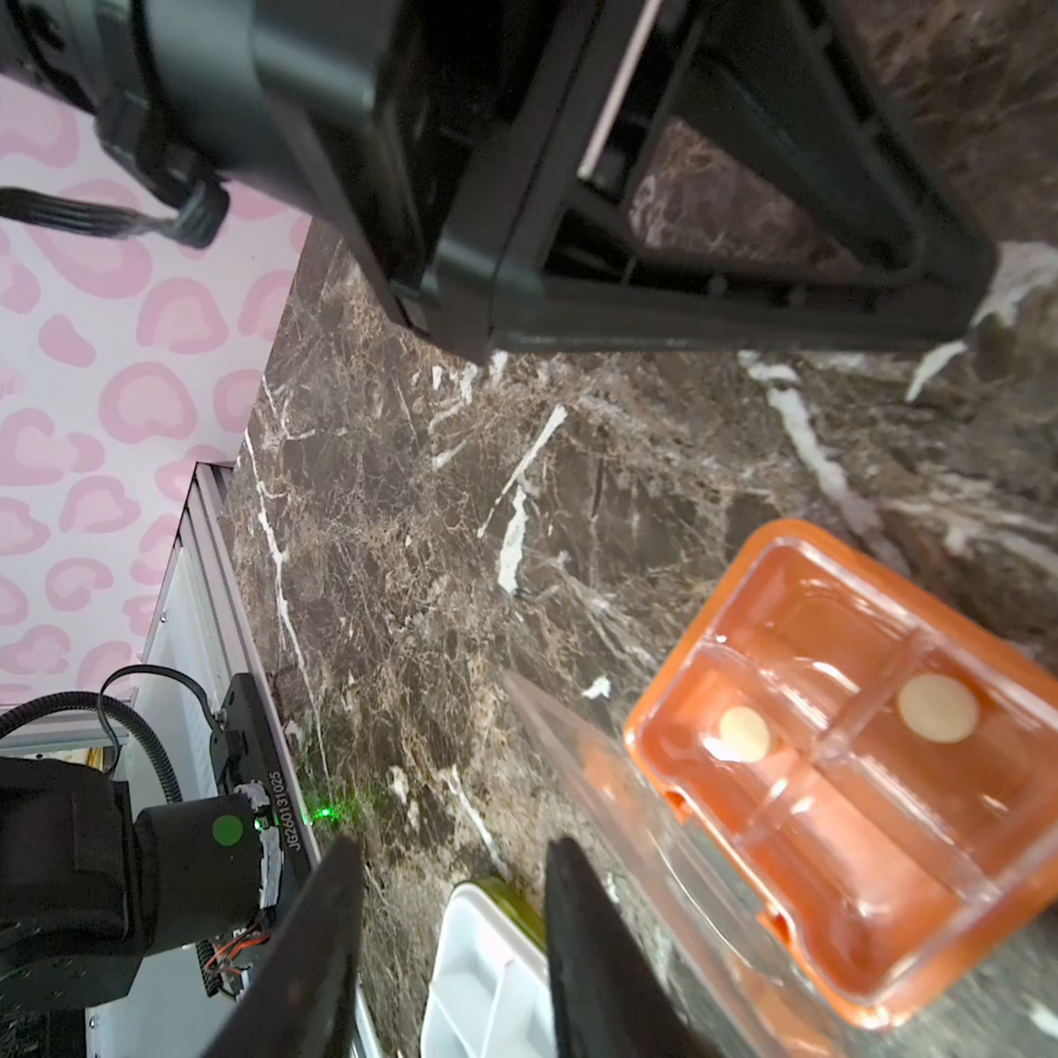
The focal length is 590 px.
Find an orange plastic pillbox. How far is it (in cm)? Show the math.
Location: (908, 806)
Edges: (730, 860), (999, 639)
Apparent size = √((999 - 730)² + (860 - 639)²) = 348 px
Physical size ≈ 6.3 cm
Depth = focal length · physical size / apparent size = 590 · 6.3 / 348 = 10.7 cm
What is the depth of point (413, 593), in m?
0.255
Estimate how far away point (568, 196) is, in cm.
8.0
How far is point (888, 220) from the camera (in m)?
0.097
